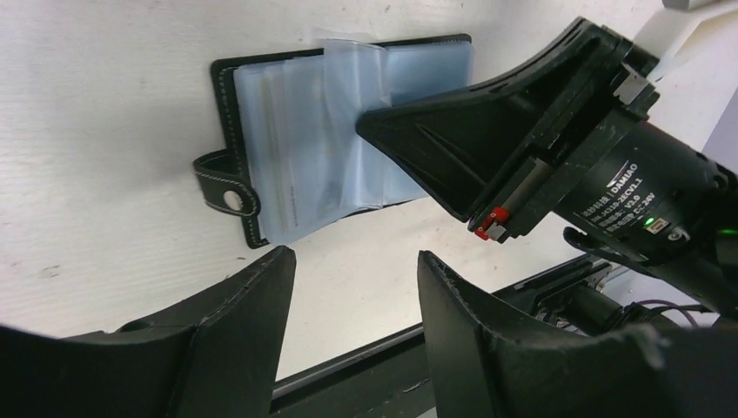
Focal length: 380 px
Question: Estimate depth: pixel column 254, row 125. (Unit: cm)
Answer: about 18.3cm

Question: Would you say pixel column 384, row 184 or pixel column 669, row 279 is farther from the camera?
Answer: pixel column 384, row 184

Question: Depth estimate for pixel column 202, row 154, please. (Unit: cm)
Answer: about 18.2cm

Question: From the camera's point of view, is pixel column 505, row 30 more than 10cm away?
Answer: yes

